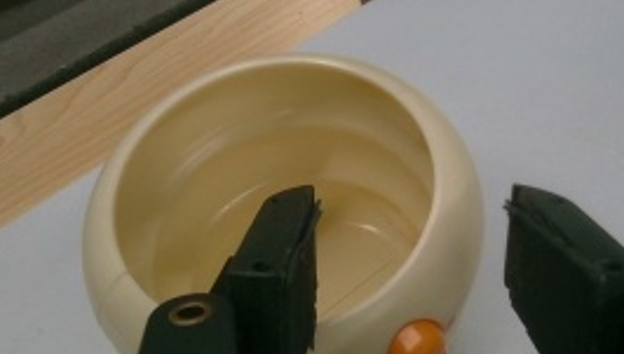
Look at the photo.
(1) Pixel (472, 223) and pixel (324, 146): which one is nearer to the camera?
Solution: pixel (472, 223)
(2) 30 cm: is pixel (360, 193) farther than that from the camera?
Solution: Nope.
(3) how far away is pixel (416, 284) from the camera in this shot
[cm]
Solution: 10.8
(4) Find the distance between pixel (186, 338) and the camera. [cm]
Solution: 6.6
(5) Pixel (226, 341) is less than 8 cm from camera, true?
Solution: Yep.
(6) What is the distance between pixel (186, 338) and pixel (360, 193), measured point to point, in cm?
Solution: 13.3
